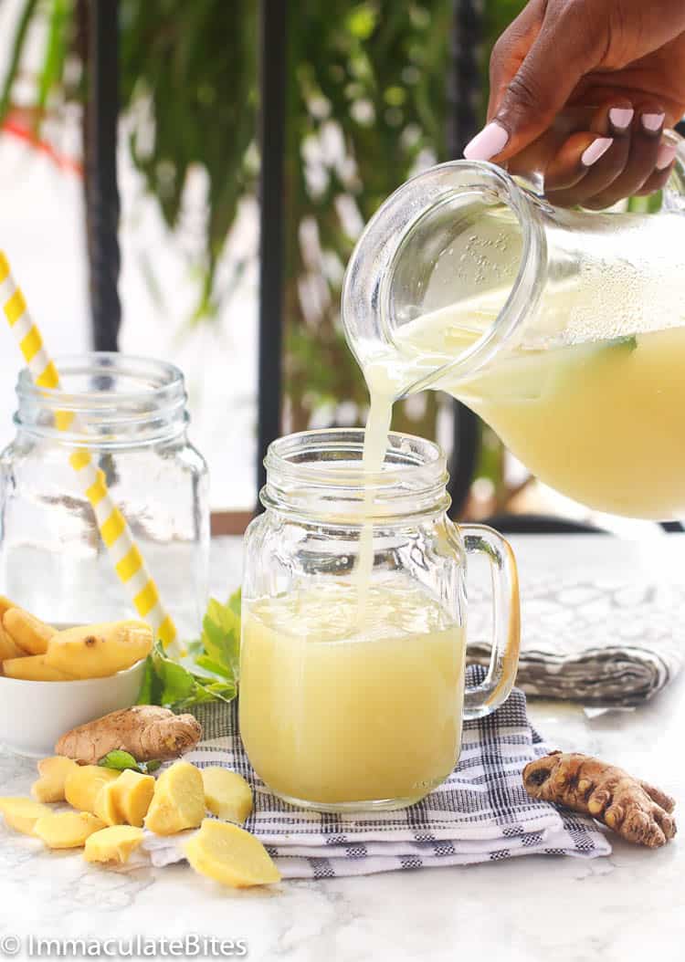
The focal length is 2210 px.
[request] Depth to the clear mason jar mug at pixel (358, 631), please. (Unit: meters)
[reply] 0.79
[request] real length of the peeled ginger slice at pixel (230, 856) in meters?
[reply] 0.03
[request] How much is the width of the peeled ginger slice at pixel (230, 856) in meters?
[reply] 0.02
